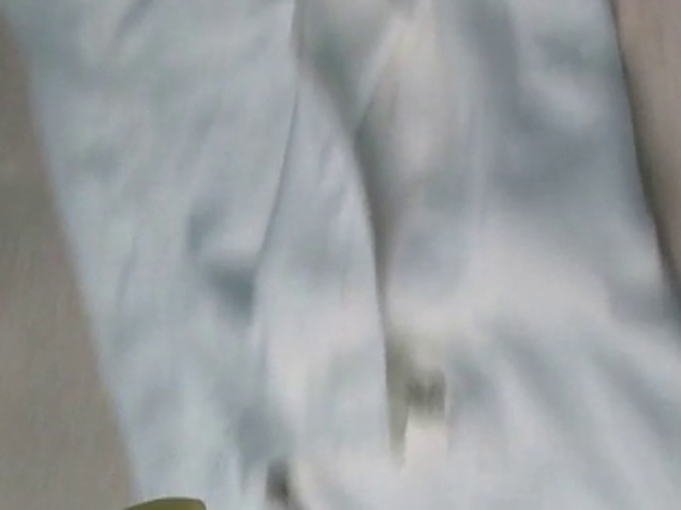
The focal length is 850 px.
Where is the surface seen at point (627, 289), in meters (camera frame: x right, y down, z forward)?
(0.086, 0.010, 0.246)

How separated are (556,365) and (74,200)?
0.815 feet

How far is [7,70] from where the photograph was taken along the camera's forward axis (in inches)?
17.05

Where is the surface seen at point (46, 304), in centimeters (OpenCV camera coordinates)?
(-14.3, 2.4, 43.9)

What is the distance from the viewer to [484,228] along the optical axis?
27.4 centimetres

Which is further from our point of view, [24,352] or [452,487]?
[24,352]

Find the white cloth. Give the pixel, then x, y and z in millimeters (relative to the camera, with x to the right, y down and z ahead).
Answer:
[378, 172], at (14, -29, 299)

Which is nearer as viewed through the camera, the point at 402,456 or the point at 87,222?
the point at 402,456

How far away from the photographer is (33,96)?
420 mm

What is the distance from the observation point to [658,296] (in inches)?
9.45

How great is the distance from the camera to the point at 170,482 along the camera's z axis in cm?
39.7

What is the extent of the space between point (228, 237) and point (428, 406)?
0.110 meters

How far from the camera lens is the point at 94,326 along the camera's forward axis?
1.369ft

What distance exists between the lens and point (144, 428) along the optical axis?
0.404 meters

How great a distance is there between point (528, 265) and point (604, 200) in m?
0.034

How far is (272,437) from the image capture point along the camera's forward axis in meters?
0.351

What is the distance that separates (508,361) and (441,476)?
5.3cm

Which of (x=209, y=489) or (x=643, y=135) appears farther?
(x=209, y=489)
